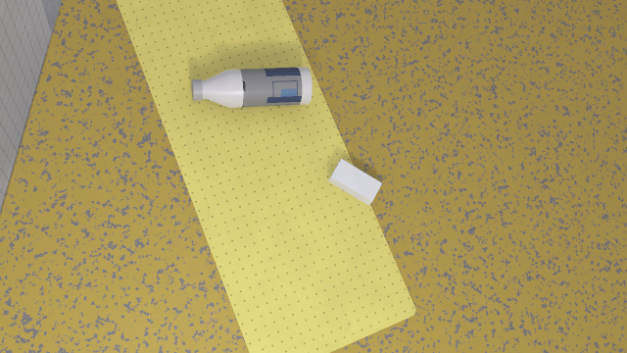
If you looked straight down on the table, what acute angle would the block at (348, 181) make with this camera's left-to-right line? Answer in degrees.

About 29°.

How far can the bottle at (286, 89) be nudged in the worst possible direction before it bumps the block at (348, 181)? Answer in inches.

About 4 inches.

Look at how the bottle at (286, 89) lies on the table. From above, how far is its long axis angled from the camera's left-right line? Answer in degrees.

About 8°.

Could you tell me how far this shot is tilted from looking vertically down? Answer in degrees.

About 22°.

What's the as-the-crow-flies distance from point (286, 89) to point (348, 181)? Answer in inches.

About 6 inches.

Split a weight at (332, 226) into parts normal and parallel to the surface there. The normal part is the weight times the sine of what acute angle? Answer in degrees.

About 90°.

